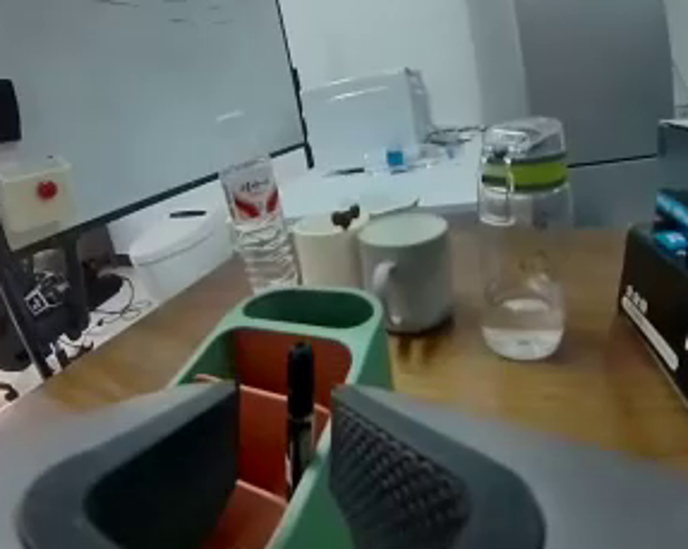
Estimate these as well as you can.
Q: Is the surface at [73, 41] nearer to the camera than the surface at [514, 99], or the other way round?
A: Of the surface at [514, 99] and the surface at [73, 41], the one in front from the camera's view is the surface at [73, 41].
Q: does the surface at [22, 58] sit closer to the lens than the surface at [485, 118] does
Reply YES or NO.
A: YES
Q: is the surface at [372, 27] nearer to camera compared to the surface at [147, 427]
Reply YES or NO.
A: NO
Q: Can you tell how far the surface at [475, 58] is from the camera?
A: The surface at [475, 58] lies at roughly 137.4 centimeters from the camera.
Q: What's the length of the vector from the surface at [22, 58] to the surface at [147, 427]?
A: The distance separating the surface at [22, 58] and the surface at [147, 427] is roughly 77.4 centimeters.
